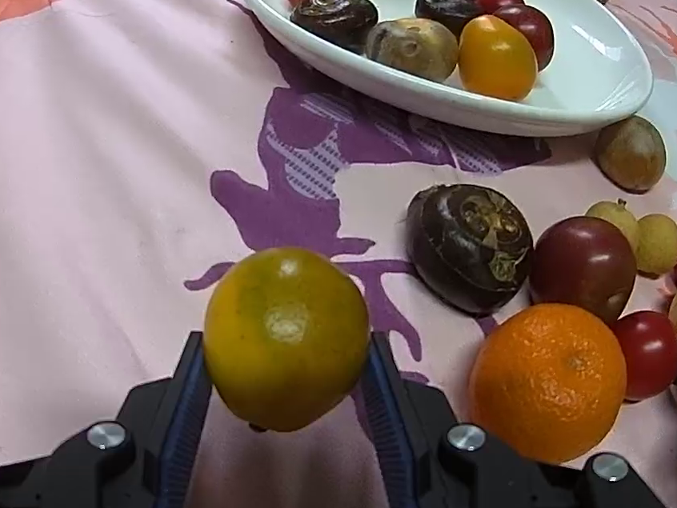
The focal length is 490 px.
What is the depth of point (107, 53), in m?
0.23
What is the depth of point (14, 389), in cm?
12.5
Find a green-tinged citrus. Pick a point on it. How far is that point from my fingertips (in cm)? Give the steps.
Where the fingertips would meet: pixel (282, 346), depth ≈ 13.1 cm
Green-tinged citrus: pixel (287, 338), depth ≈ 9.7 cm
Ahead = object depth - fingertip depth = 9.7 - 13.1 = -3.4 cm
Right of the fingertips ≈ 0.1 cm
Down from the fingertips ≈ -1.1 cm
Straight-line distance = √(ahead² + right² + down²) = √((-3.4)² + 0.1² + (-1.1)²) = 3.6 cm
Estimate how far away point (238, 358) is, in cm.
9.8
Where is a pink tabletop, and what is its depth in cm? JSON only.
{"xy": [4, 206], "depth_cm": 16.7}
